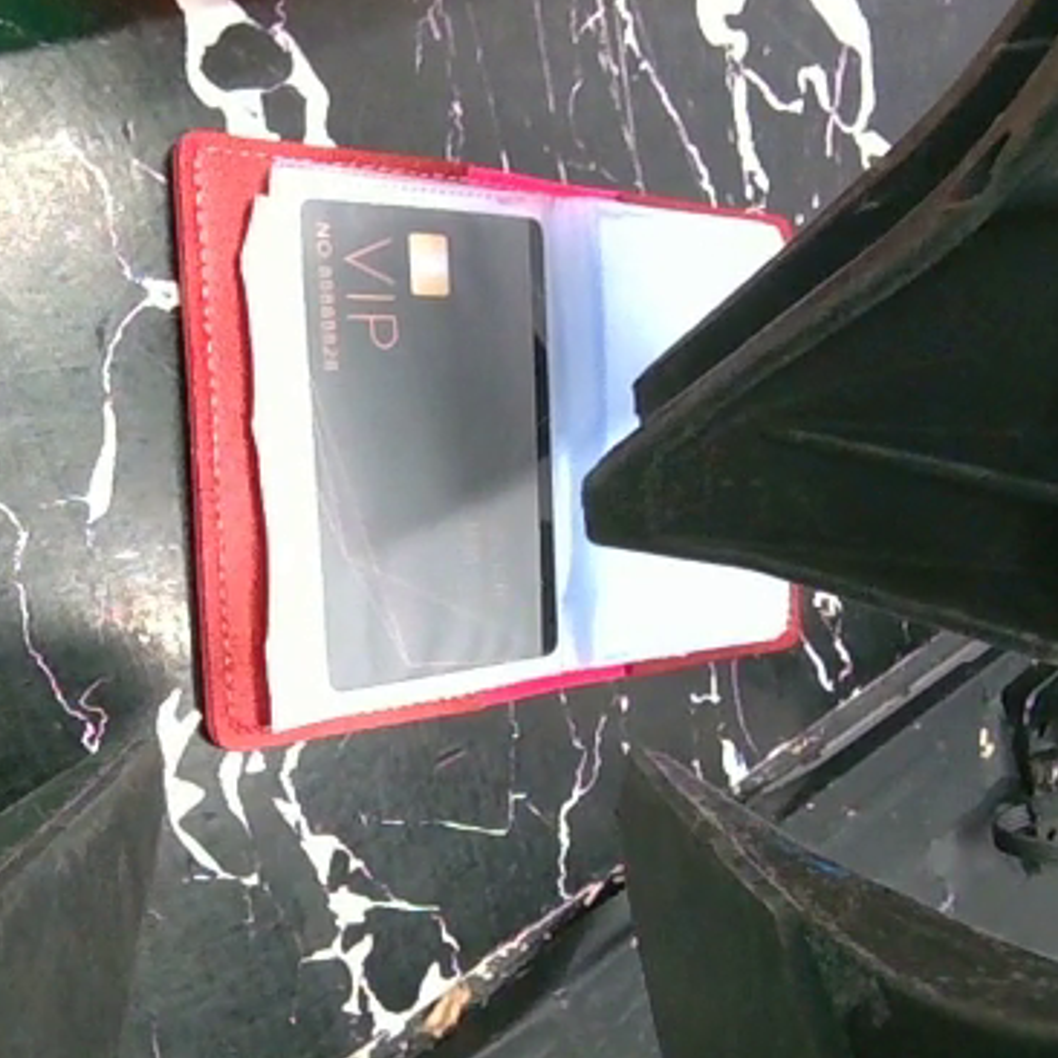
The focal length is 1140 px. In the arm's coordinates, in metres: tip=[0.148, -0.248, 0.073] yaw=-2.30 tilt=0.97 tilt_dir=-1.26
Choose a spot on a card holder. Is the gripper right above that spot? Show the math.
Card holder: at (637, 267)
Where the gripper would land: (185, 721)
Gap right in the picture: about 0.097 m
Gap up in the picture: about 0.089 m
Picture right, in the arm's axes = (cos(yaw), sin(yaw)) = (cos(-2.30), sin(-2.30)) = (-0.666, -0.746)
Picture up, in the arm's axes = (-sin(yaw), cos(yaw)) = (0.746, -0.666)
Move = gap right * picture right + gap up * picture up = 0.097 * (-0.666, -0.746) + 0.089 * (0.746, -0.666) = (0.002, -0.132) m
Target = tip + move = (0.148, -0.248) + (0.002, -0.132) = (0.150, -0.380) m
Distance to move = sqrt(0.002^2 + (-0.132)^2) = 0.132 m
Lined up (within 0.02 m)? 0.132 >= 0.02, so no
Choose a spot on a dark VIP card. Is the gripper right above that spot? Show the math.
Dark VIP card: at (426, 299)
Where the gripper would land: (185, 721)
Gap right in the picture: about 0.042 m
Gap up in the picture: about 0.076 m
Picture right, in the arm's axes = (cos(yaw), sin(yaw)) = (cos(-2.30), sin(-2.30)) = (-0.666, -0.746)
Picture up, in the arm's axes = (-sin(yaw), cos(yaw)) = (0.746, -0.666)
Move = gap right * picture right + gap up * picture up = 0.042 * (-0.666, -0.746) + 0.076 * (0.746, -0.666) = (0.029, -0.082) m
Target = tip + move = (0.148, -0.248) + (0.029, -0.082) = (0.177, -0.330) m
Distance to move = sqrt(0.029^2 + (-0.082)^2) = 0.087 m
Lined up (within 0.02 m)? 0.087 >= 0.02, so no
